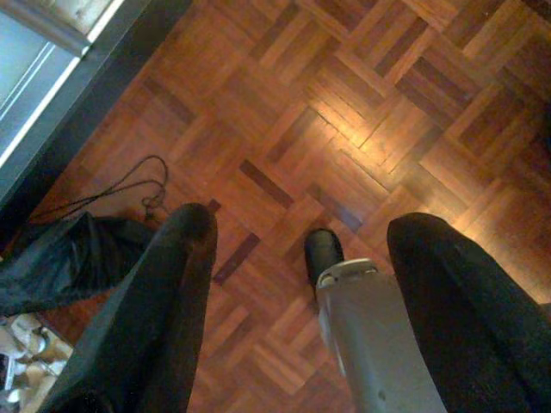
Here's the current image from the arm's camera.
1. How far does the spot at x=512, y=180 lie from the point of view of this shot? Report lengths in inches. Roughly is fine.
25 inches
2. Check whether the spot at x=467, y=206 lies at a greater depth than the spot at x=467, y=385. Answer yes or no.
Yes
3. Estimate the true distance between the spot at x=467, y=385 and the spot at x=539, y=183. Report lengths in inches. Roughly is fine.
28 inches
